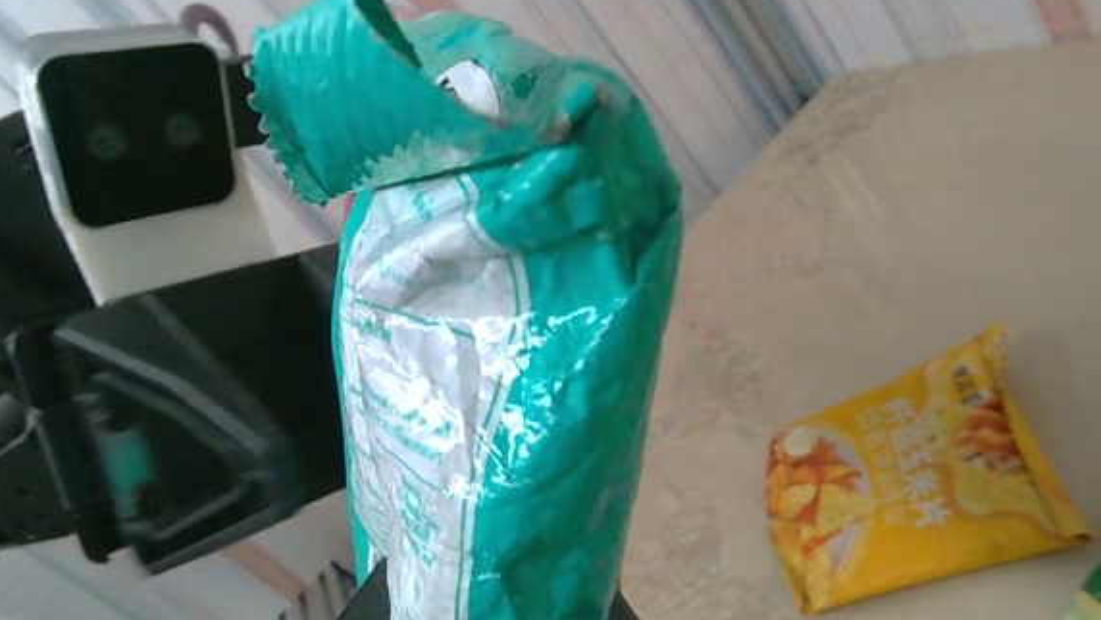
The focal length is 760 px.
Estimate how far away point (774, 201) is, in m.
0.709
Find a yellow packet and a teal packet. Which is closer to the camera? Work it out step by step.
Yellow packet: at (922, 480), depth: about 38.2 cm
Teal packet: at (512, 233), depth: about 5.3 cm
Compare the depths: 5.3 < 38.2
Answer: teal packet
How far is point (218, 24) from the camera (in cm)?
67.4
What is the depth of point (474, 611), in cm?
6.2
